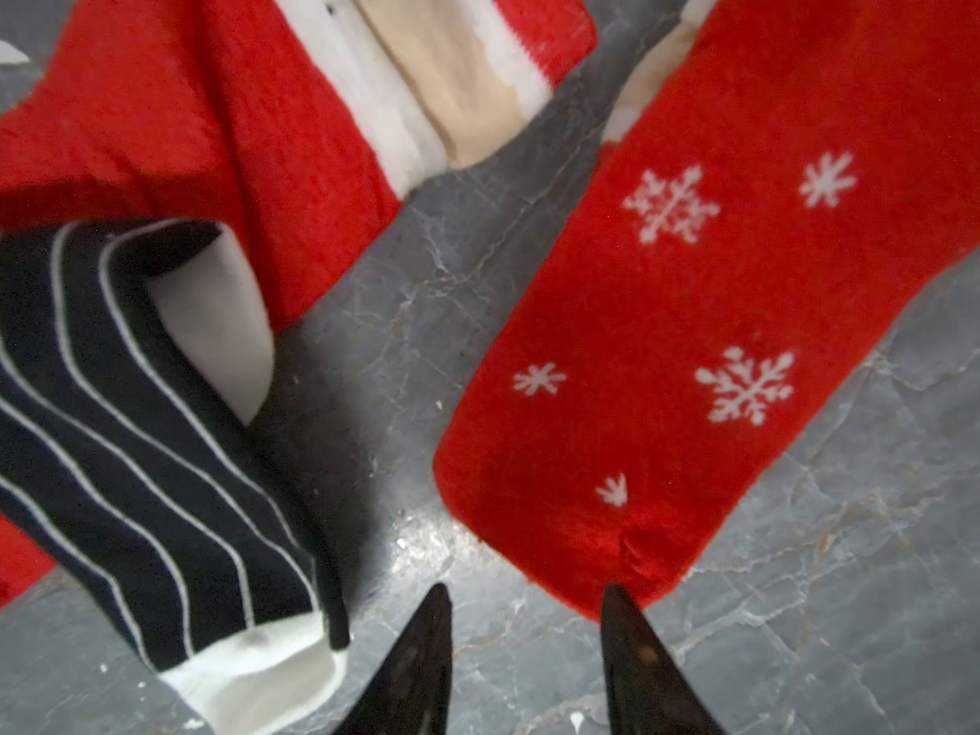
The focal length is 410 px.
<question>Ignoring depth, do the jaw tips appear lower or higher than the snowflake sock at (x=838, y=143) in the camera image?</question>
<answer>In the camera image, the jaw tips appear lower than the snowflake sock at (x=838, y=143).</answer>
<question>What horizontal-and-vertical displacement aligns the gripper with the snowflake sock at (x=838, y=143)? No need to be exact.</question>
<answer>You'd go 0.06 m right and 0.09 m up.</answer>
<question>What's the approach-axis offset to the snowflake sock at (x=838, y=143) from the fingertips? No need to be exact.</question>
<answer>About 0.03 m, forward only.</answer>
